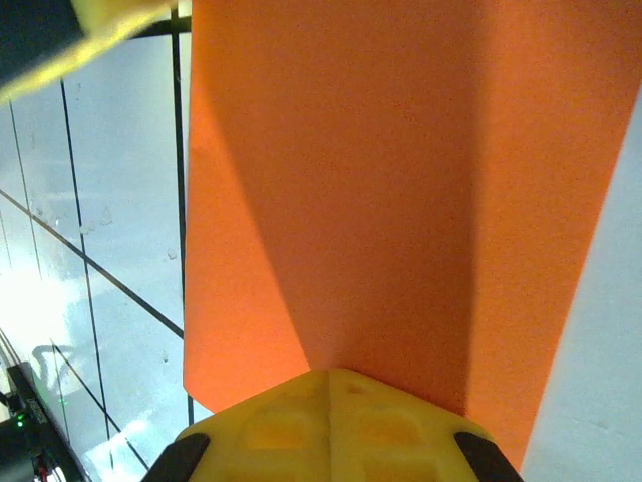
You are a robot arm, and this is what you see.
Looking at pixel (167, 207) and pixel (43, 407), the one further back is pixel (43, 407).
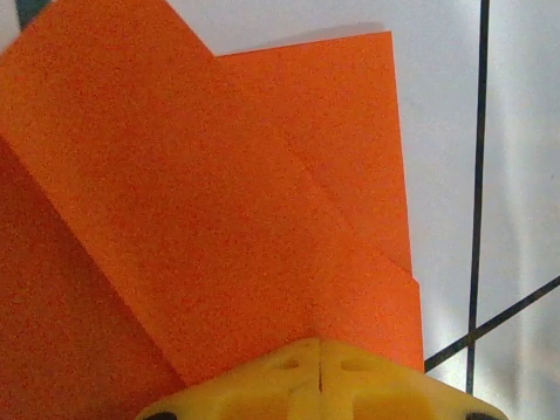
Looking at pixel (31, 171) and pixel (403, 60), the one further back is pixel (403, 60).
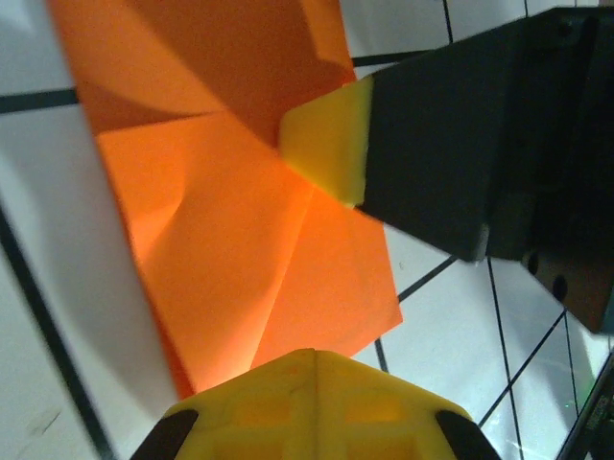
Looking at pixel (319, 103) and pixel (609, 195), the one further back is pixel (319, 103).
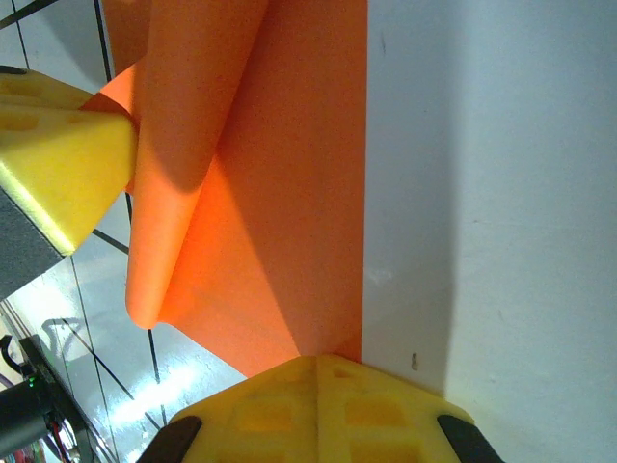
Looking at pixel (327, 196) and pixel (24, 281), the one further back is pixel (24, 281).
